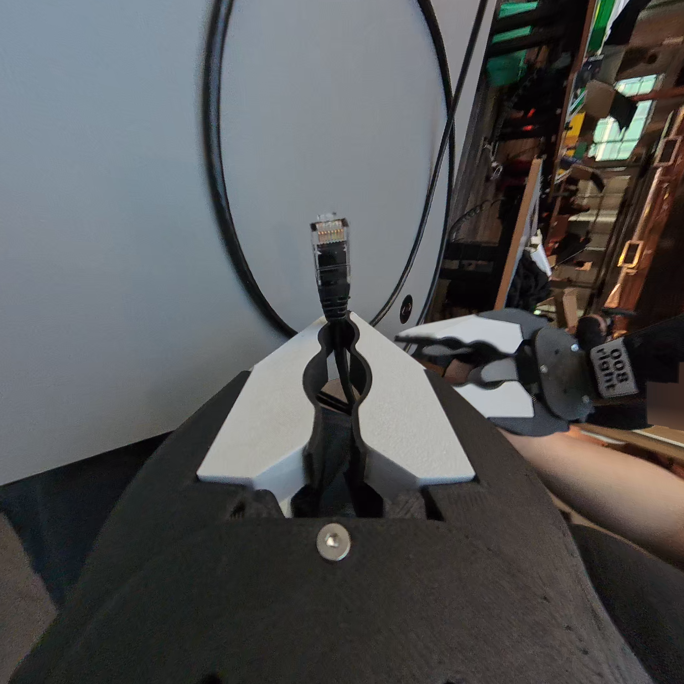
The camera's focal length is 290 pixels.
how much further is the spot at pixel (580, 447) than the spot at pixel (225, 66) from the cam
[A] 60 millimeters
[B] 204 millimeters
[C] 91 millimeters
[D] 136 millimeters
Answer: [B]
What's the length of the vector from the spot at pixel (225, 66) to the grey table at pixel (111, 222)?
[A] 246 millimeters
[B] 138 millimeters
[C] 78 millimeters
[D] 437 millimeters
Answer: [C]
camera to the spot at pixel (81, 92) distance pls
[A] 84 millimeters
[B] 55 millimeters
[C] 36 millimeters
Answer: [A]
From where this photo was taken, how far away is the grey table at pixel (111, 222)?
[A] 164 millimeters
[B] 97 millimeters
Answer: [B]
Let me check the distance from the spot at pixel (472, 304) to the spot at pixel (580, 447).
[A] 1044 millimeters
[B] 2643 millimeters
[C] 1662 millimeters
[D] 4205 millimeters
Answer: [B]
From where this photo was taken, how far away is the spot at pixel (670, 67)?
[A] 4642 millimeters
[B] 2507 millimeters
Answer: [A]
